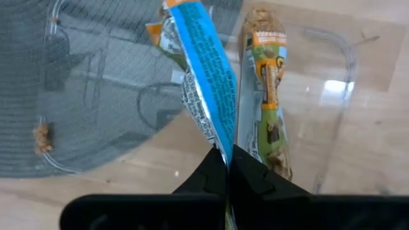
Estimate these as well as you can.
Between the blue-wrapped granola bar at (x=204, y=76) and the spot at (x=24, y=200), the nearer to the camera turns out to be the blue-wrapped granola bar at (x=204, y=76).
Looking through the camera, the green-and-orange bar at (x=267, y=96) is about 0.12m away.
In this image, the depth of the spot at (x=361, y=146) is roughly 0.16m.
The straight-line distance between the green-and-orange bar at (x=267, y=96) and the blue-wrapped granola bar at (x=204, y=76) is 0.05m.
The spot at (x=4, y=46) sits 0.16m from the camera.
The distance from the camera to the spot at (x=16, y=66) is 0.16m.
